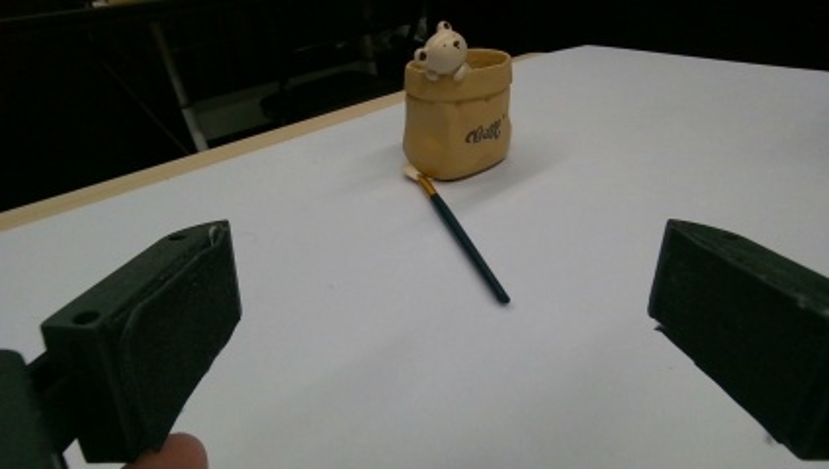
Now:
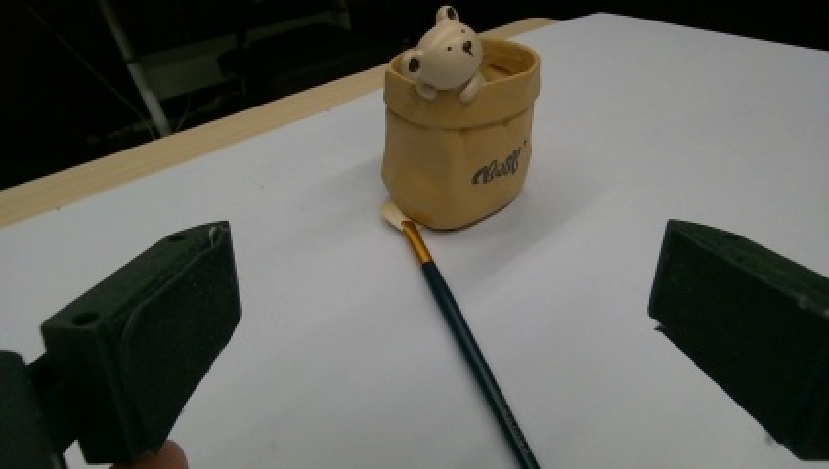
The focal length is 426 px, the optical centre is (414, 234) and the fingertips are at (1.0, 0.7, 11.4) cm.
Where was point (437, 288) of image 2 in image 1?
[443, 210]
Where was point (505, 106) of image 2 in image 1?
[486, 86]
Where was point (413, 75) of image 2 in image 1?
[422, 63]
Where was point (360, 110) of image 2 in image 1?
[387, 115]
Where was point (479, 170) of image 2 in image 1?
[470, 132]
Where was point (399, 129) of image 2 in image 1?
[414, 107]
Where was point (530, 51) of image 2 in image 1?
[504, 54]
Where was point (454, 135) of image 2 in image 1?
[451, 106]
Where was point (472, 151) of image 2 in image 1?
[464, 118]
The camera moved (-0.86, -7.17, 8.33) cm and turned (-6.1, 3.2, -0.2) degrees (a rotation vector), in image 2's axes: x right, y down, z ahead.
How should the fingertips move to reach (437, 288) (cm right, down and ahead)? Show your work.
In image 1: (443, 210)
Lens distortion: small
Corrected for the turn = (443, 210) rotated by (6.1, -3.2, 0.2) degrees = (420, 164)
Parallax in y = 164 − 288 = -124 px
Pixels from centre = 164 − 234 = -70 px
Depth = (focal length × move down − pixels from centre × move ahead) / parallax = (426 × (-7.17) − (-70) × 8.33) / (-124) = (-3054.42 − (-583.1)) / (-124) = -2471.32 / (-124) = 19.9 cm
Right of the camera = (x − centre x) × depth / focal length = (437 − 414) × 19.9 / 426 = 1.1 cm
Down from the camera = (y − centre y) × depth / focal length = (288 − 234) × 19.9 / 426 = 2.5 cm
Offset = (right, down, depth) − fingertips = (1.1, 2.5, 19.9) − (1.0, 0.7, 11.4) = (0.1, 1.8, 8.5) cm
If I closed now, would that point be between the fingertips? no
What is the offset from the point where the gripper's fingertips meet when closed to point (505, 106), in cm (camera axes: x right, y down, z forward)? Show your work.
In image 1: (486, 86)
Lens distortion: small
Corrected for the turn = (486, 86) rotated by (6.1, -3.2, 0.2) degrees = (465, 35)
Parallax in y = 35 − 106 = -71 px
Pixels from centre = 35 − 234 = -199 px
Depth = (focal length × move down − pixels from centre × move ahead) / parallax = (426 × (-7.17) − (-199) × 8.33) / (-71) = (-3054.42 − (-1657.67)) / (-71) = -1396.75 / (-71) = 19.7 cm
Right of the camera = (x − centre x) × depth / focal length = (505 − 414) × 19.7 / 426 = 4.2 cm
Down from the camera = (y − centre y) × depth / focal length = (106 − 234) × 19.7 / 426 = -5.9 cm
Offset = (right, down, depth) − fingertips = (4.2, -5.9, 19.7) − (1.0, 0.7, 11.4) = (3.2, -6.6, 8.3) cm
If I closed now, would that point be between the fingertips? no
